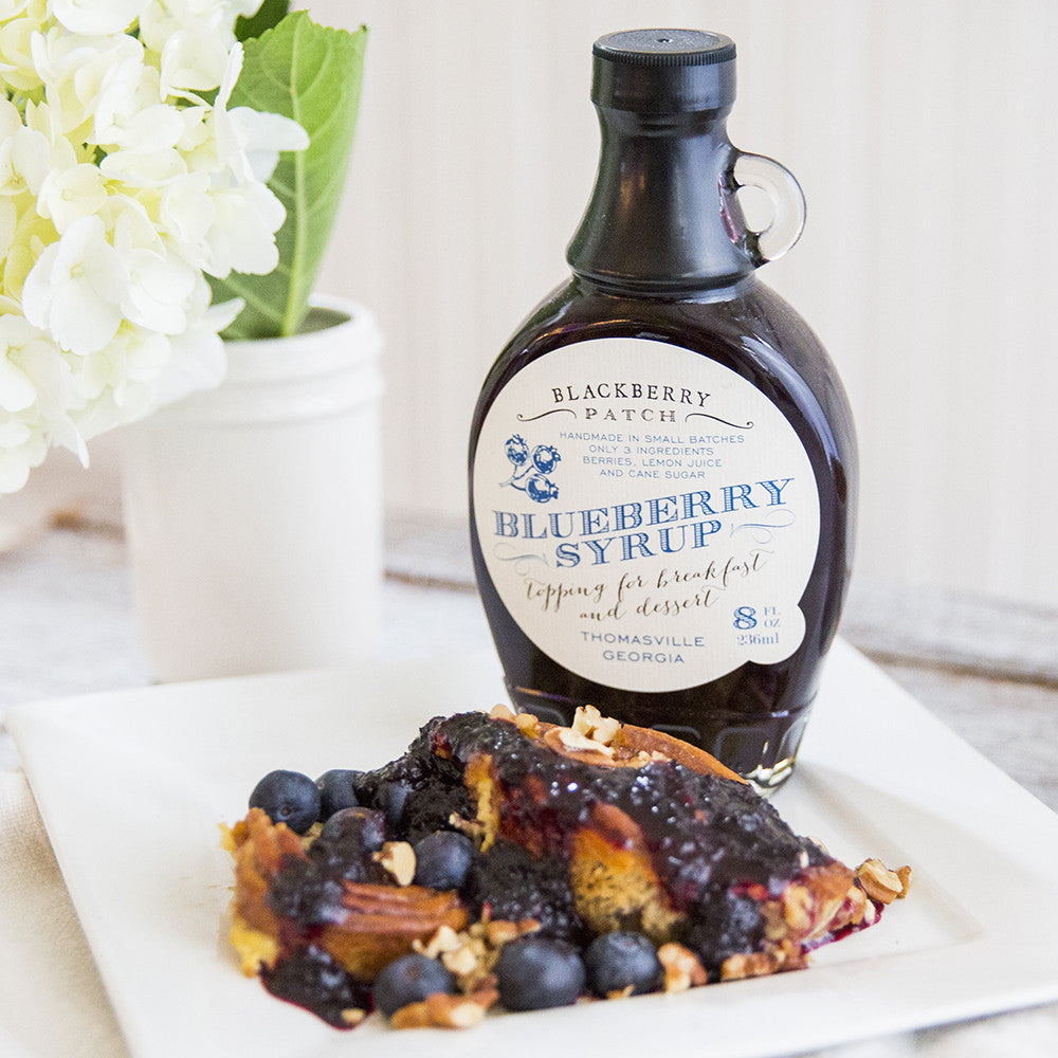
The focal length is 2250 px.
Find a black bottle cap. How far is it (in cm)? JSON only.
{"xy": [663, 71], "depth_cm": 48.6}
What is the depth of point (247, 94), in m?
0.562
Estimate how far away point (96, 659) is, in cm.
66.0
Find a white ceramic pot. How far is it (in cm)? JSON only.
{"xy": [262, 508], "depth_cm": 61.6}
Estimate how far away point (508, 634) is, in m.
0.547
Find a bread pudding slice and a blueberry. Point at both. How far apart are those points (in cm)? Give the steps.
Bread pudding slice: at (543, 865), depth ≈ 45.0 cm
Blueberry: at (539, 974), depth ≈ 42.8 cm
Gap across the image ≈ 1.7 cm
Depth gap = 45.0 − 42.8 = 2.2 cm
Distance = √(gap across the image² + depth gap²) = √(1.7² + 2.2²) = 2.8 cm
